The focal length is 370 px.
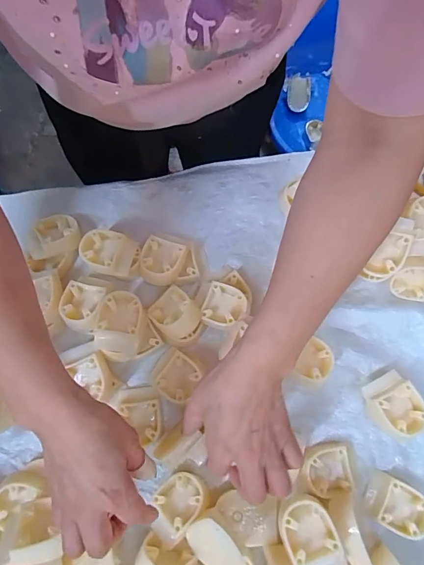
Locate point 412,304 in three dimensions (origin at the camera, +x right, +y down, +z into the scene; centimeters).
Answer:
(23.4, 2.6, 43.2)

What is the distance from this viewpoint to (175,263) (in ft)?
1.372

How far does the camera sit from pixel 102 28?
224mm

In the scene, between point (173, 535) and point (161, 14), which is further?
point (173, 535)

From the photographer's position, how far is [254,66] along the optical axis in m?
0.281

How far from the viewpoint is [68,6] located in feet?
0.674

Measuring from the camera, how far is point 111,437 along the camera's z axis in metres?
0.285

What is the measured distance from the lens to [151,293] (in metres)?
0.450

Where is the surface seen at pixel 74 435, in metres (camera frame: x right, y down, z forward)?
(-0.100, 0.111, 0.270)

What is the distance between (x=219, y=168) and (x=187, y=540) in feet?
1.397

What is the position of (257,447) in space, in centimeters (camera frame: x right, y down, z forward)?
(3.6, 13.1, 29.5)

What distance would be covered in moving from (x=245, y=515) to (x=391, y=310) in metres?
0.273

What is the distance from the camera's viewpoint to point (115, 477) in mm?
276

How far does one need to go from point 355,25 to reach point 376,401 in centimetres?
33.0

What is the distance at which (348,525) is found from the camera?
0.337 metres

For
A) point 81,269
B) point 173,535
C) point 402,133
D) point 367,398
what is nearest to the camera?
point 402,133

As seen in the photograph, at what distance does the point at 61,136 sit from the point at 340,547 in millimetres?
556

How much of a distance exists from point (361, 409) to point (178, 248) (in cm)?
27.3

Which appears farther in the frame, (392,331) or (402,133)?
(392,331)

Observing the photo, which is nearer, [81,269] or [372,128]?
[372,128]

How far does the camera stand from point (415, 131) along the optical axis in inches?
9.04

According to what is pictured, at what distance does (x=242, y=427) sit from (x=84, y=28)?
29.1cm

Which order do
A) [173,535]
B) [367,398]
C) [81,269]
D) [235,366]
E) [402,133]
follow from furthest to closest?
1. [81,269]
2. [367,398]
3. [173,535]
4. [235,366]
5. [402,133]
